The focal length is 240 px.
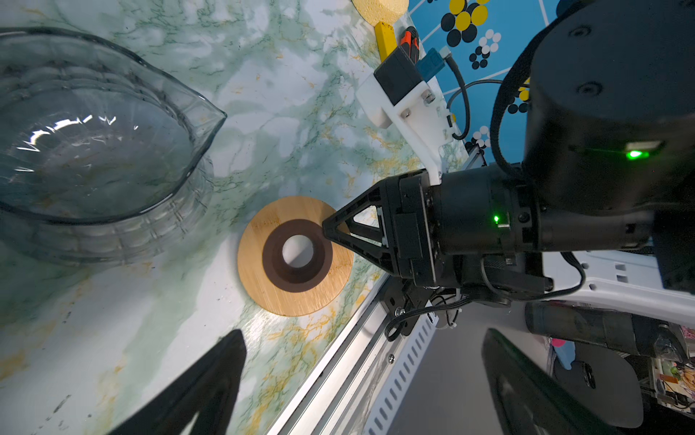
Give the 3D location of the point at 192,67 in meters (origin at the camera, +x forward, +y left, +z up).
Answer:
(0.210, 0.148, 0.108)

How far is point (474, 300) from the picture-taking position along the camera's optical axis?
0.836ft

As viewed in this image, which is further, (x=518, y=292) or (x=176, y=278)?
(x=518, y=292)

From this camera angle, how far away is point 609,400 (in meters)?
0.933

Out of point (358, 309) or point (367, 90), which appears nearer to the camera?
point (367, 90)

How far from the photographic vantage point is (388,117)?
17.6 centimetres

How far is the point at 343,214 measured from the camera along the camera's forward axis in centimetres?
20.3

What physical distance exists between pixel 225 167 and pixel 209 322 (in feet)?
0.395

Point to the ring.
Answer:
[259, 278]

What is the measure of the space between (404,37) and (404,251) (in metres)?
0.385

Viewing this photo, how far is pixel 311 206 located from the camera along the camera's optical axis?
233 millimetres

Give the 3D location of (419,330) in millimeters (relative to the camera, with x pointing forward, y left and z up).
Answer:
(339, -79, -169)

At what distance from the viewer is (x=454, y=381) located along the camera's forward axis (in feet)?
1.222

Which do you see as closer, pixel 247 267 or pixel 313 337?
pixel 247 267

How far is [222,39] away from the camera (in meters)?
0.229

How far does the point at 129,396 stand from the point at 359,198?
7.68 inches

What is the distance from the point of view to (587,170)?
9.0 cm

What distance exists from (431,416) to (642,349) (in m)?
0.431

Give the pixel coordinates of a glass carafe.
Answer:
(94, 150)
